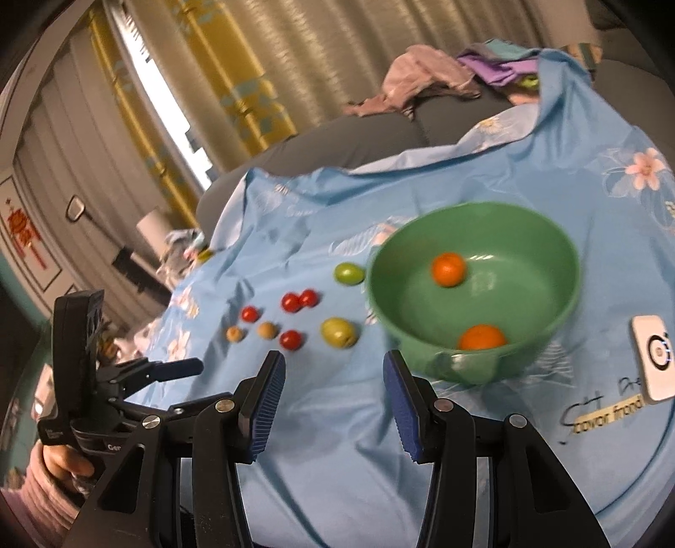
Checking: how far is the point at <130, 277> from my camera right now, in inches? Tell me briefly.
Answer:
Relative to the camera, the point at <130, 277> sits at a depth of 45.6 inches.
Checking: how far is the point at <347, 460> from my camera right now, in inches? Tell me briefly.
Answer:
Relative to the camera, the point at <347, 460> sits at a depth of 7.5 inches.
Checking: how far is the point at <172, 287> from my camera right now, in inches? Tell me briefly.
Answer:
Relative to the camera, the point at <172, 287> sits at a depth of 32.1 inches.
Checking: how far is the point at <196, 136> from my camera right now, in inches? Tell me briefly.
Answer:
Relative to the camera, the point at <196, 136> sits at a depth of 35.3 inches.
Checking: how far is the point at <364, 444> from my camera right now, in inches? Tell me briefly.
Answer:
Relative to the camera, the point at <364, 444> sits at a depth of 7.3 inches.
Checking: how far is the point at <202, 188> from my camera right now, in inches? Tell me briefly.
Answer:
Relative to the camera, the point at <202, 188> sits at a depth of 42.2 inches.
